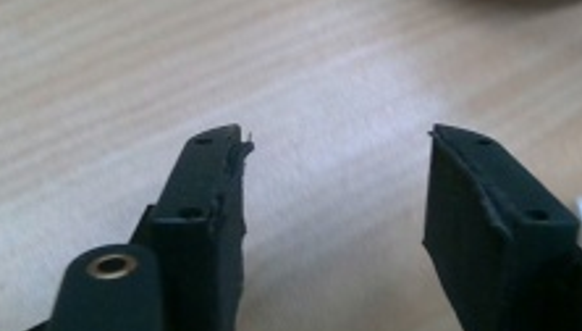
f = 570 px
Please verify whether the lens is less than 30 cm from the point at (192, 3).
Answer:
yep
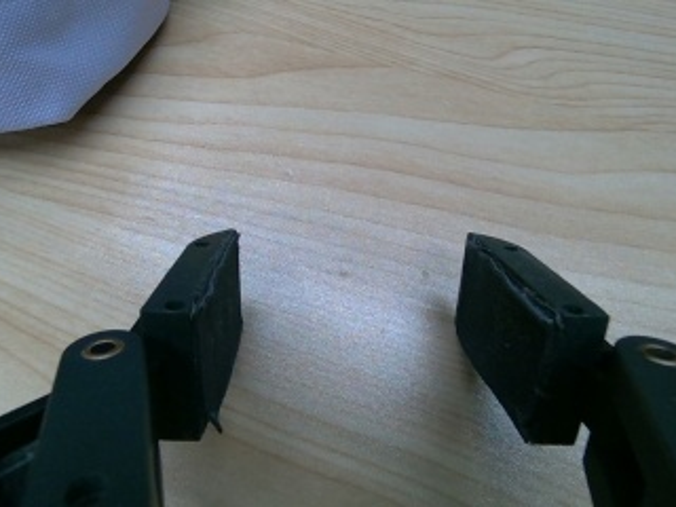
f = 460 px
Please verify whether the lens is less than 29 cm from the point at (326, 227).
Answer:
yep
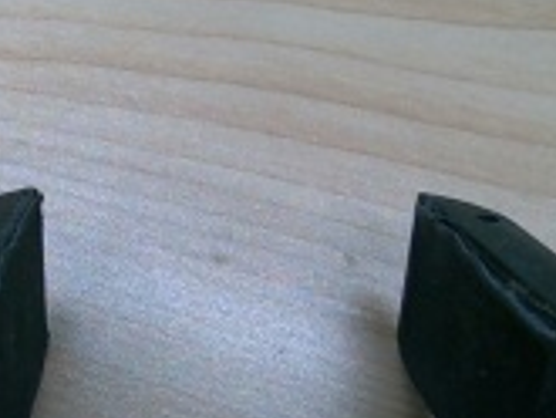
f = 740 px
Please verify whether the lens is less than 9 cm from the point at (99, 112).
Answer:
nope
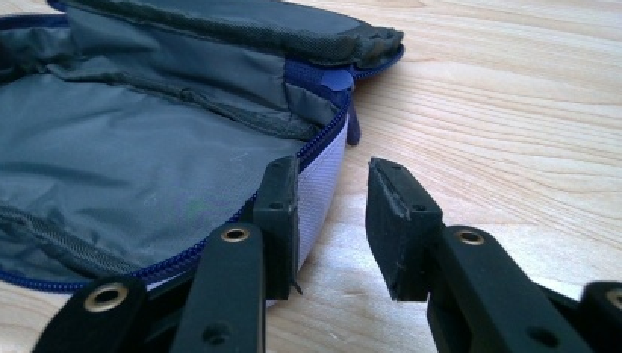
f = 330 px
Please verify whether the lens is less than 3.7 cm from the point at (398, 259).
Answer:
nope
